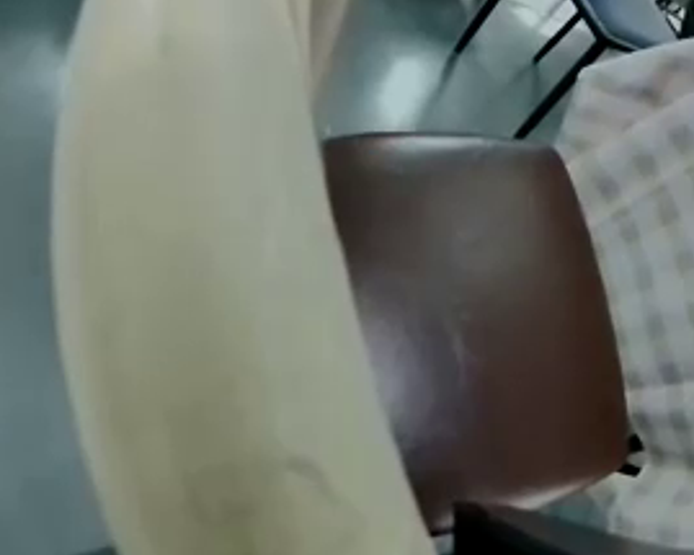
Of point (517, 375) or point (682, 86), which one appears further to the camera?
point (682, 86)

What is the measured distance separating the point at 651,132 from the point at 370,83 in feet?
2.166

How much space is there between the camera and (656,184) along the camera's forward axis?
1.484ft

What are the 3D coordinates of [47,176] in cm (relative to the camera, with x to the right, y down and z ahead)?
(-59.5, -21.1, 67.5)

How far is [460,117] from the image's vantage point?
97.0cm

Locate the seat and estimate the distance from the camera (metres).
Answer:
[463, 334], 0.290 metres

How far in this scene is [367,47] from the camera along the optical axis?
3.136 feet

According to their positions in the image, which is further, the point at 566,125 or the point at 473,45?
the point at 473,45

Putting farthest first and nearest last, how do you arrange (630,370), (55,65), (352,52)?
1. (352,52)
2. (55,65)
3. (630,370)

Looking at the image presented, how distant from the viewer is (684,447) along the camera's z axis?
418 mm

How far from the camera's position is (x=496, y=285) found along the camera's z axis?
1.018ft

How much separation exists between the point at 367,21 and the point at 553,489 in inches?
45.10

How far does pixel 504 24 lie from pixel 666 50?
96.2cm

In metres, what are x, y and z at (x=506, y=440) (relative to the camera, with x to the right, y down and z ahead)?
(0.125, 0.127, 0.273)

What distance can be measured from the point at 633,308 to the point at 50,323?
38.90 inches

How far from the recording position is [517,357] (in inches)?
11.64

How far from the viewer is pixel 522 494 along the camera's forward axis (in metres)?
0.260

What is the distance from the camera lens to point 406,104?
933mm
